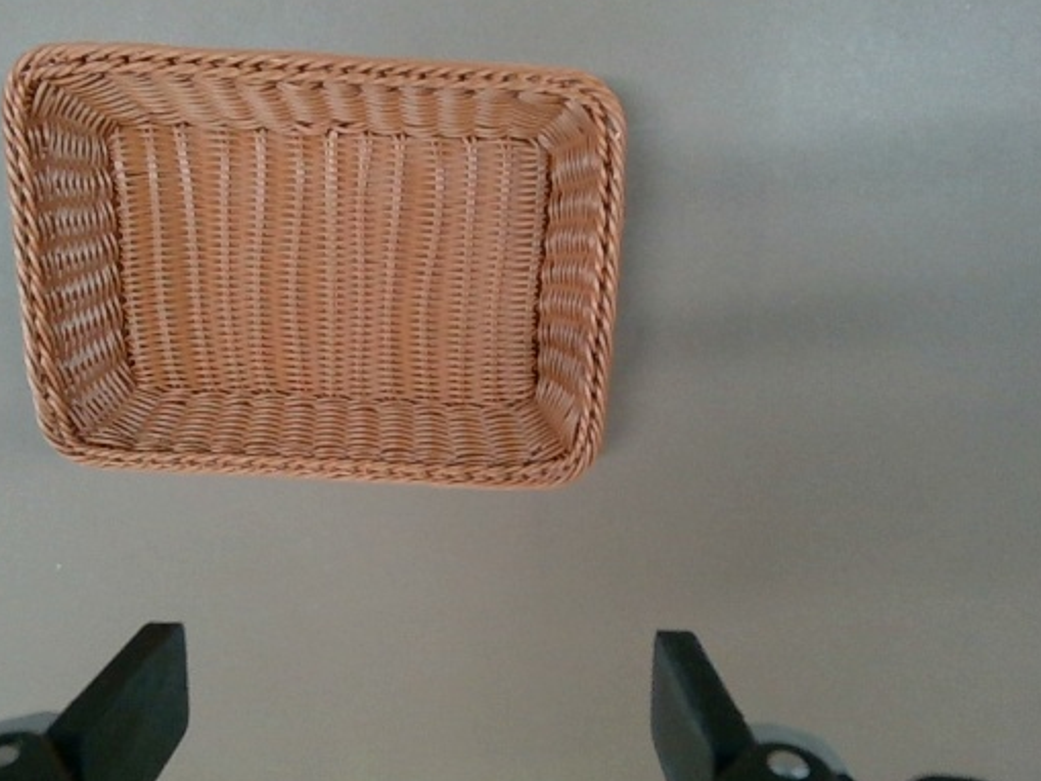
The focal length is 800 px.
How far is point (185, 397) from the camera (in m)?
0.533
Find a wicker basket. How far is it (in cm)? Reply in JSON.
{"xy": [309, 64], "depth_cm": 43.2}
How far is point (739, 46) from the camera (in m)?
0.488
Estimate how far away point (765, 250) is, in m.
0.520
